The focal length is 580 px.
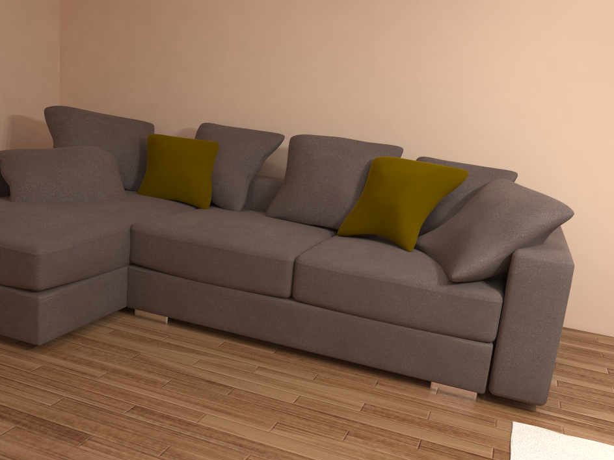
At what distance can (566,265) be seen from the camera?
8.14 ft

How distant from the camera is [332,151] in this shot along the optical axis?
12.0 feet

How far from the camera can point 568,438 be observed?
8.09 ft

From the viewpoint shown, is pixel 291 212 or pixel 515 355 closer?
pixel 515 355

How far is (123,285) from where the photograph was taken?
329 cm

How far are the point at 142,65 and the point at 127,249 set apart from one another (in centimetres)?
208

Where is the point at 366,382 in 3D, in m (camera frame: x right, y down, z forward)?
(0.29, 0.75, 2.82)

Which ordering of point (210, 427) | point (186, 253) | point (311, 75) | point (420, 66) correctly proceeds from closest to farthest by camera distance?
1. point (210, 427)
2. point (186, 253)
3. point (420, 66)
4. point (311, 75)

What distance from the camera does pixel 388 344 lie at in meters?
2.82

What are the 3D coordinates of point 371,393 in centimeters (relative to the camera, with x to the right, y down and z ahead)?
(30, 77, 272)

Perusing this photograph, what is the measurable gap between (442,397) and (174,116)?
3.12m

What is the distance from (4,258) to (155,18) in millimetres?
2615

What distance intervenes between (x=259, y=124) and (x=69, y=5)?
78.1 inches

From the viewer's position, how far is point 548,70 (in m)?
3.67

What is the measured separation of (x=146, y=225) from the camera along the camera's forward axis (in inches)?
127

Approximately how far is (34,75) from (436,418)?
13.6ft

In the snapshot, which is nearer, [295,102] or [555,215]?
[555,215]

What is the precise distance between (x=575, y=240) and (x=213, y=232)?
237cm

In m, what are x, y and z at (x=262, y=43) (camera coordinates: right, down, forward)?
(-0.33, -1.39, 4.32)

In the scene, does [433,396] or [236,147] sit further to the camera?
[236,147]

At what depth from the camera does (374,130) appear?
4.13 metres

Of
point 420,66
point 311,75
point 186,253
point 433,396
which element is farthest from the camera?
point 311,75

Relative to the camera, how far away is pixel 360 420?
2473 mm
